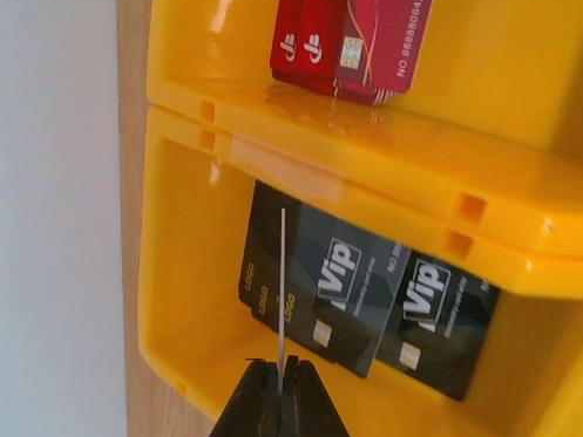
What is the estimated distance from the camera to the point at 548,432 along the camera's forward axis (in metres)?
0.14

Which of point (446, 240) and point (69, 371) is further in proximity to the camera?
point (69, 371)

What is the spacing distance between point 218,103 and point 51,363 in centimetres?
28.4

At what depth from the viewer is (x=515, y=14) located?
15.9 centimetres

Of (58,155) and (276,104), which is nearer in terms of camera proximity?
(276,104)

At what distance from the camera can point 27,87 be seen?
10.56 inches

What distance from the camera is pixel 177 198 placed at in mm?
190

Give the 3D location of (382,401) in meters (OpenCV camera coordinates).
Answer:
(0.041, 0.081, 0.204)

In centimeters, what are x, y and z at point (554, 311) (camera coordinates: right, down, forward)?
(9.5, 3.3, 16.7)

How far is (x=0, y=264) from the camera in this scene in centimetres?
28.5

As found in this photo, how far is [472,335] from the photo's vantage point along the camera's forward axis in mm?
193

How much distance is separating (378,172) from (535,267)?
0.140 feet

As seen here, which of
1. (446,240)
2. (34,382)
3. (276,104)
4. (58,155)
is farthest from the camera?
(34,382)

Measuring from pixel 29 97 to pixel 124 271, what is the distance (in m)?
0.15

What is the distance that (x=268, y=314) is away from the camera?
0.24 metres

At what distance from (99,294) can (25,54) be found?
17.9cm

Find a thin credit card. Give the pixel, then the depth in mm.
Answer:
(307,279), 214 mm

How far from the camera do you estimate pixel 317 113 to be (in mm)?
154
